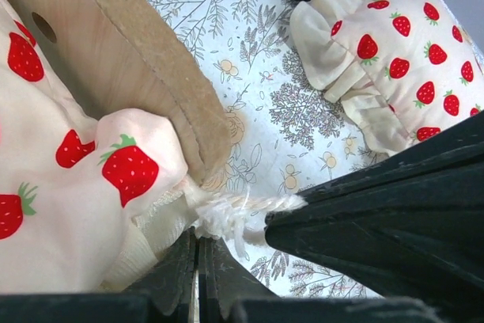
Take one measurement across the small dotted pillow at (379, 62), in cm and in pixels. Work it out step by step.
Physical span ≈ 12.2 cm
Edges: (326, 91), (457, 22)
Span in the image = √((457 − 326)² + (91 − 22)²) = 148 px
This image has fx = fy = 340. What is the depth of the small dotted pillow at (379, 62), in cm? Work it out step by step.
Distance from the camera = focal length × physical span / span in the image = 340 × 12.2 / 148 = 28.0 cm
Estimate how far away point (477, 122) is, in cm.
9.1
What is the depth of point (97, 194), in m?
0.080
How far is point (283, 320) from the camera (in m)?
0.032
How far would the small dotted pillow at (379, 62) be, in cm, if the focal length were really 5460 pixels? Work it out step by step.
Distance from the camera = focal length × physical span / span in the image = 5460 × 12.2 / 148 = 450.1 cm
